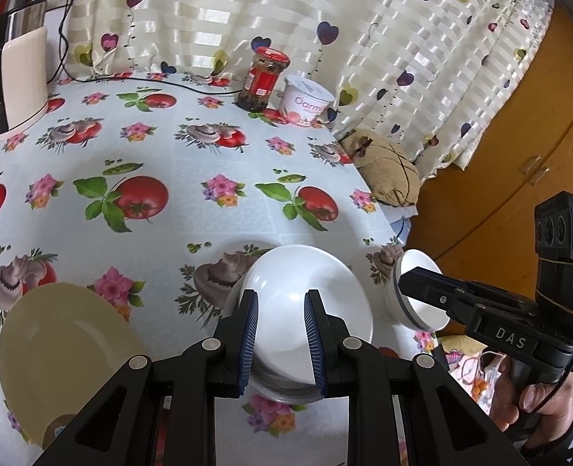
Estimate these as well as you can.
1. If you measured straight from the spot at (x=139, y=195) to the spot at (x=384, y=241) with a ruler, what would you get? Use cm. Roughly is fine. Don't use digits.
Thirty-six centimetres.
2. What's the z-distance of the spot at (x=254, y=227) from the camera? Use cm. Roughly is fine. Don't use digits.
Twenty-nine centimetres.
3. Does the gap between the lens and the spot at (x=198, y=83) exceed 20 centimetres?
Yep.
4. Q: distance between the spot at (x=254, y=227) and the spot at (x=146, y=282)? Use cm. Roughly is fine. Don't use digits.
Fourteen centimetres.
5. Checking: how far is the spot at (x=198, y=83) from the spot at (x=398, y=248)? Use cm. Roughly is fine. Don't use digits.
Fifty-four centimetres.
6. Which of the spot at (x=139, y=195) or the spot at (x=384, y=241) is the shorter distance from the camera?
The spot at (x=139, y=195).
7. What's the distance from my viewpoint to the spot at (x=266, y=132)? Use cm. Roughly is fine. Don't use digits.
Forty-three centimetres.
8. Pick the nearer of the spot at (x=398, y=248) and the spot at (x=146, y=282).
The spot at (x=146, y=282).
